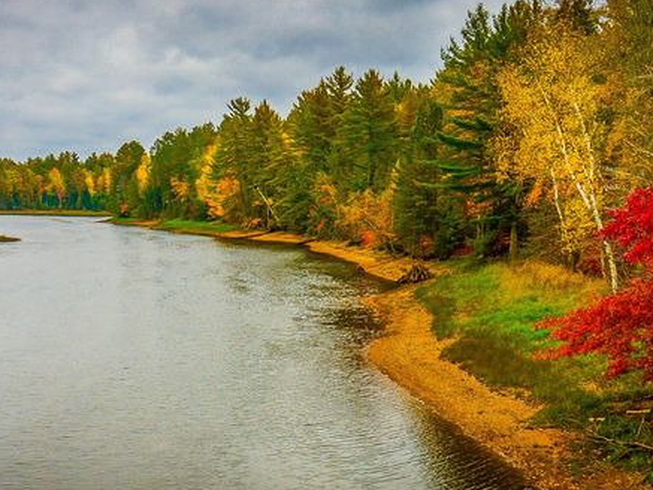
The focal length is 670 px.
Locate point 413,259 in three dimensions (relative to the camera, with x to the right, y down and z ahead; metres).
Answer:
(7.35, 1.17, 58.29)

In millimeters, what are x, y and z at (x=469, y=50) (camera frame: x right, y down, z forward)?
(9270, -12706, 43821)

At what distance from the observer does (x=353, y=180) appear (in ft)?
251

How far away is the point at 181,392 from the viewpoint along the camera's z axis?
23.2 m

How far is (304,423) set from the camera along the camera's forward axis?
66.5 feet

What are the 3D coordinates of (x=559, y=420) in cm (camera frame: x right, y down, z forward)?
(630, 476, 1902)

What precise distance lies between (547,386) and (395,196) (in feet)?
118

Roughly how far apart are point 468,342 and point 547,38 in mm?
14225

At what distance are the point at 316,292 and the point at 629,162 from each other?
23320mm

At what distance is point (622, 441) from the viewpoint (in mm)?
16338

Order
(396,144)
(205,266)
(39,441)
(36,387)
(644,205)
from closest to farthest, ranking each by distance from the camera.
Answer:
(644,205)
(39,441)
(36,387)
(205,266)
(396,144)

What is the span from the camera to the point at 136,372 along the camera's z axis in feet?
84.3

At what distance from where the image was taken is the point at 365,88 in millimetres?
77015

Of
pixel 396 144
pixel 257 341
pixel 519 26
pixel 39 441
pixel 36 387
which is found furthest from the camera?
pixel 396 144

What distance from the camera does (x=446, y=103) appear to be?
49.2m

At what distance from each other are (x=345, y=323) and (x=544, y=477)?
768 inches

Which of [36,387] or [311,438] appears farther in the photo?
[36,387]

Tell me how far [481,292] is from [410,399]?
51.6 ft

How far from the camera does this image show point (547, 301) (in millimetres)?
31271

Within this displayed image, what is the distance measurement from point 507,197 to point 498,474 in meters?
29.1

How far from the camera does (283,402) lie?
72.8 ft

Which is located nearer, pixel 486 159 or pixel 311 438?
pixel 311 438

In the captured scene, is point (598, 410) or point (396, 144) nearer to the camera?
point (598, 410)
